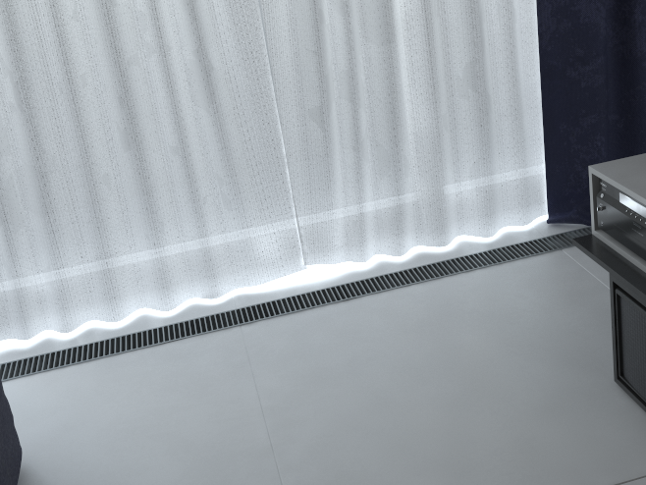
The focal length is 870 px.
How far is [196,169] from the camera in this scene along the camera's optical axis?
2.73m

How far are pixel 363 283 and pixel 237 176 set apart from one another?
550 millimetres

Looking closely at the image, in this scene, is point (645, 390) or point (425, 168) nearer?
point (645, 390)

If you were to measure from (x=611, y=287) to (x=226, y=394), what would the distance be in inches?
40.9

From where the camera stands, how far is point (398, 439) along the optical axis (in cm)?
211

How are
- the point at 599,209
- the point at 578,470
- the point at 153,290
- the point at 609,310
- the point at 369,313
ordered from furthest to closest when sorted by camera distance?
the point at 153,290
the point at 369,313
the point at 609,310
the point at 599,209
the point at 578,470

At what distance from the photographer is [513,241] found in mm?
2988

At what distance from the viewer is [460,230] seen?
3.05 metres

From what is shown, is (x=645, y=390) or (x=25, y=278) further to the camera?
(x=25, y=278)

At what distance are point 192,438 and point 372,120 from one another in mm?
1171

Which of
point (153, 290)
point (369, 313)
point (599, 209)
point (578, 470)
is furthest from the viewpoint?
point (153, 290)

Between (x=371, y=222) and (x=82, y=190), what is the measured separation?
3.12 feet

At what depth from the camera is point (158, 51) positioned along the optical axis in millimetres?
2557

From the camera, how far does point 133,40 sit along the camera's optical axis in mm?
2557

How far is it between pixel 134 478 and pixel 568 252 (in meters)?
1.53

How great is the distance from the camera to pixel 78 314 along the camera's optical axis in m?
2.83

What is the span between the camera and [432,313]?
2623 millimetres

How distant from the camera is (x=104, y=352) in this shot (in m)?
2.69

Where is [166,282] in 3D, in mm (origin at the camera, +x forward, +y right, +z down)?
(2820, -502, 125)

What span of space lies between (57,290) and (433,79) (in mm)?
1368

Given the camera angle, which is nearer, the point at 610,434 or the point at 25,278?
the point at 610,434

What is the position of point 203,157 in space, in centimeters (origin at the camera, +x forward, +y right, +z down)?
(275, -38, -27)

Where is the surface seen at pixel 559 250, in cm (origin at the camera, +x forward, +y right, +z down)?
(287, 78, 3)
